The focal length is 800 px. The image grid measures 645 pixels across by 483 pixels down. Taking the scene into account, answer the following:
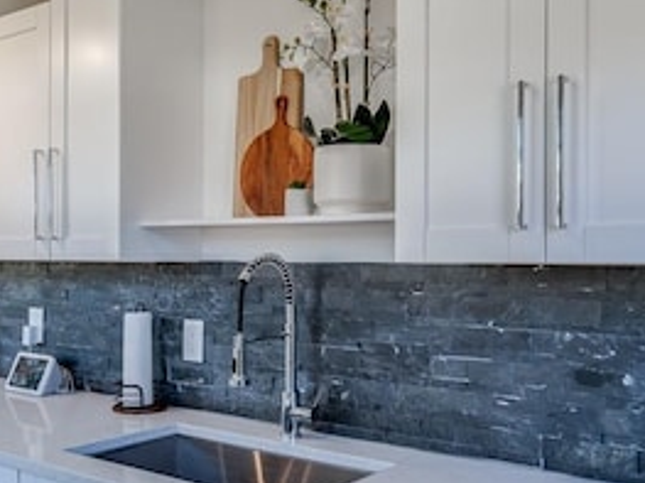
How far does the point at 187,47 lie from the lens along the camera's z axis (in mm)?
2470

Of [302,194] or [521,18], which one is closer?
[521,18]

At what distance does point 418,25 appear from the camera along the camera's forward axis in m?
1.67

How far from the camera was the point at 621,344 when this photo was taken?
5.59 ft

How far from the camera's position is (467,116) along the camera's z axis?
1598mm

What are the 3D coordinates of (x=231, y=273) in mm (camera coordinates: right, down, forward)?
(-276, 95, 2394)

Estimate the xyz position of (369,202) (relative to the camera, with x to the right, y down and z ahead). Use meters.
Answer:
(0.11, -0.10, 1.96)

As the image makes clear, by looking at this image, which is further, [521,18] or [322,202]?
[322,202]

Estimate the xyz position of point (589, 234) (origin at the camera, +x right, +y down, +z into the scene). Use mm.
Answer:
(470, -13, 1458)

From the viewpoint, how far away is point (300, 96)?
228 centimetres

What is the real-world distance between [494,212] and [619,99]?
0.30 metres

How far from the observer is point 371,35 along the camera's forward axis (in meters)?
2.12

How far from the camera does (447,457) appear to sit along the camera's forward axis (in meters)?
1.92

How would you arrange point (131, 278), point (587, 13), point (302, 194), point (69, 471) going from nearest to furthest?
point (587, 13) < point (69, 471) < point (302, 194) < point (131, 278)

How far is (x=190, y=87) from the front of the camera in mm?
2475

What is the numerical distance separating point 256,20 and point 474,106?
1009 mm

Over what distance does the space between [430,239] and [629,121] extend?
0.43 metres

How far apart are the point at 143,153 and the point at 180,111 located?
0.64 ft

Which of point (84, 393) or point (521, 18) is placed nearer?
point (521, 18)

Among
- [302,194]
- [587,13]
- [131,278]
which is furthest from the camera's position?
[131,278]

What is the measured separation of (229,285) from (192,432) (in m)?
0.45

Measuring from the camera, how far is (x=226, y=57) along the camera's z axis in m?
2.45

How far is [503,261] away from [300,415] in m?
0.77
